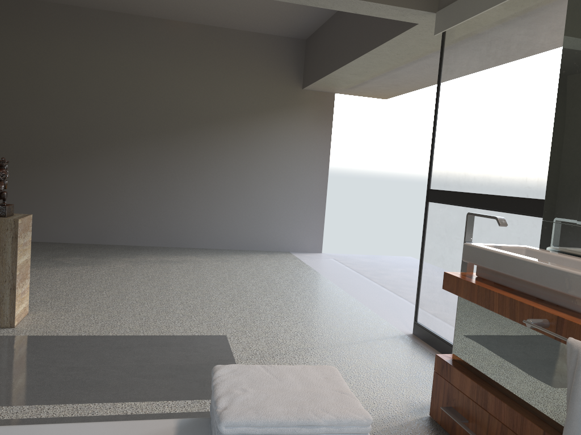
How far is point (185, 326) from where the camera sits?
11.5ft

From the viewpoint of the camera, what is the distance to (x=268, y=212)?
7.11 m

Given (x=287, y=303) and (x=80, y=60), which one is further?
(x=80, y=60)

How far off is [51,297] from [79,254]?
195 cm

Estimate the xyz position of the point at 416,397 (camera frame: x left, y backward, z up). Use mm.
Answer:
(-660, -2630, -968)

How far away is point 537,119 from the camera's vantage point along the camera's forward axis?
480 centimetres

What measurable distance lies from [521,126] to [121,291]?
13.3 feet

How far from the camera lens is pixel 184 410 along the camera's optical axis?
7.53ft

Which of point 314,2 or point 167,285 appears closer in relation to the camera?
point 314,2

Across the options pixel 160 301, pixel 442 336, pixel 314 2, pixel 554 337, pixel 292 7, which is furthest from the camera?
pixel 442 336

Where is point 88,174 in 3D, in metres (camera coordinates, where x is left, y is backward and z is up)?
(2.61, -6.51, 0.49)

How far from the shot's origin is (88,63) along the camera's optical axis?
251 inches

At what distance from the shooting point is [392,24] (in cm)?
424

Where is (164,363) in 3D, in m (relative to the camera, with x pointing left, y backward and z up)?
(0.70, -2.81, -0.85)

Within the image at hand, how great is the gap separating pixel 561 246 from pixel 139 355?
2292 millimetres

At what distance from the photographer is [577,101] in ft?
7.37

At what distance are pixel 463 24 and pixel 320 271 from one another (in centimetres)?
537

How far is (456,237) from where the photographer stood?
18.4ft

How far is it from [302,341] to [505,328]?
162cm

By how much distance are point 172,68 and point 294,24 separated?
1693 mm

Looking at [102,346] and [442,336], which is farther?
[442,336]

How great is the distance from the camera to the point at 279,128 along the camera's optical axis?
7.04 metres

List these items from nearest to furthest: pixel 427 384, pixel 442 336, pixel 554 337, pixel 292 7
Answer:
pixel 554 337 < pixel 427 384 < pixel 292 7 < pixel 442 336
